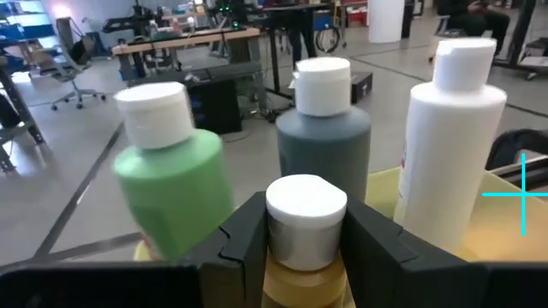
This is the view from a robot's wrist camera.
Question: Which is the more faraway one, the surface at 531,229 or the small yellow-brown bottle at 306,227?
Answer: The surface at 531,229.

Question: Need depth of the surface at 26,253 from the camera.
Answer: Roughly 1.440 m.

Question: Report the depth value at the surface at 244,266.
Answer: About 0.063 m from the camera.

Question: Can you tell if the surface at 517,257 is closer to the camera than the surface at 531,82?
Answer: yep

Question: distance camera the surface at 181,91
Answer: Somewhere near 0.117 m.

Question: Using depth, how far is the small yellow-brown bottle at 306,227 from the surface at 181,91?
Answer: Estimated: 0.077 m.

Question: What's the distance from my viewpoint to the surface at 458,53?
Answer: Maybe 0.146 m.

